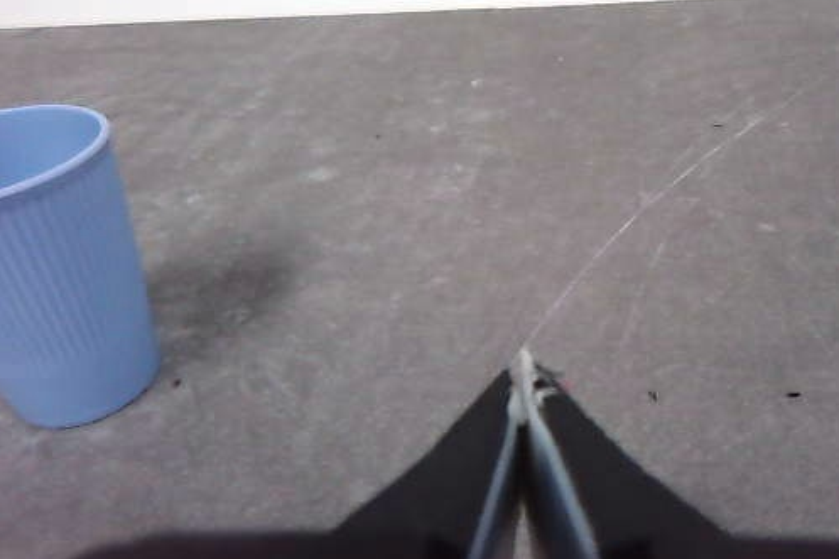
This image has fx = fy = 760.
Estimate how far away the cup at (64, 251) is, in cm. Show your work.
Actual size ≈ 12.5 cm
Endpoints: (64, 105), (64, 426)
Size in the image = 426 - 105 = 321 px
Distance = focal length * actual size / size in the image = 760 * 12.5 / 321 = 29.6 cm
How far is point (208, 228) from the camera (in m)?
0.423
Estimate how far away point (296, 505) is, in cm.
26.3
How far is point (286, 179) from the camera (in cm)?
46.5
